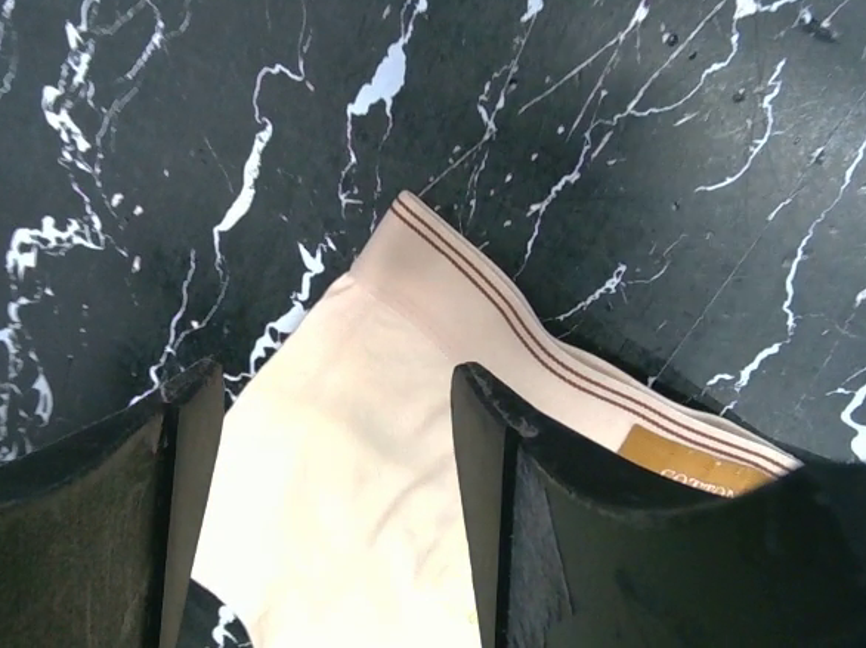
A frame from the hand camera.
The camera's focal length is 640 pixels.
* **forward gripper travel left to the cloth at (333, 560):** 0.9 cm.
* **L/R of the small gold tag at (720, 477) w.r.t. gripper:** Right.
